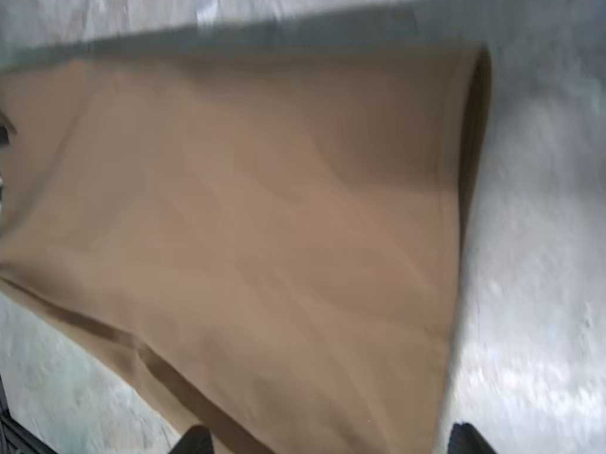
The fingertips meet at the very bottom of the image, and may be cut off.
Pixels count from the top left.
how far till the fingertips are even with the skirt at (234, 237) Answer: 12.2 centimeters.
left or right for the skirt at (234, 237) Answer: Left.
